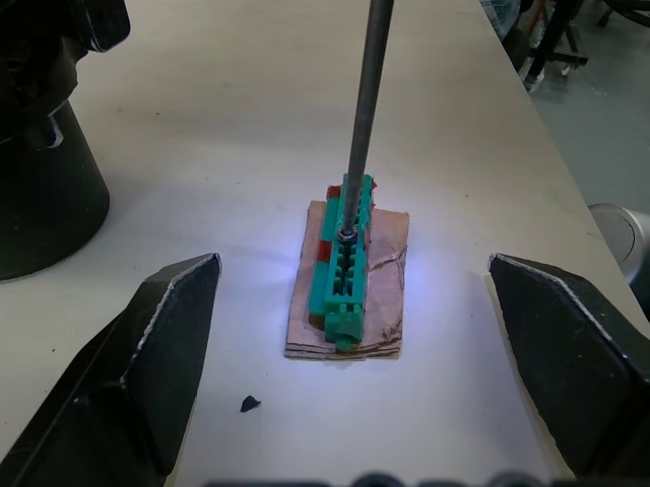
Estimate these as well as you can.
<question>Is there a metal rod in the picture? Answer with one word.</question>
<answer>Yes</answer>
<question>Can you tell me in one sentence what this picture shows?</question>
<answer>A thin metal rod reaches down to a green plastic part with red bits on a piece of brown cardboard, with black gripper fingers on either side above a pale table.</answer>
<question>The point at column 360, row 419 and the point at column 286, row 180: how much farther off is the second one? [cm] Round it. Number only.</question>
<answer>5</answer>
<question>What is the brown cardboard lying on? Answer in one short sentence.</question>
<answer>The brown cardboard is lying on a pale table.</answer>
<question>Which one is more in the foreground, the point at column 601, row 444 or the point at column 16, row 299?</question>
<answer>point at column 601, row 444</answer>
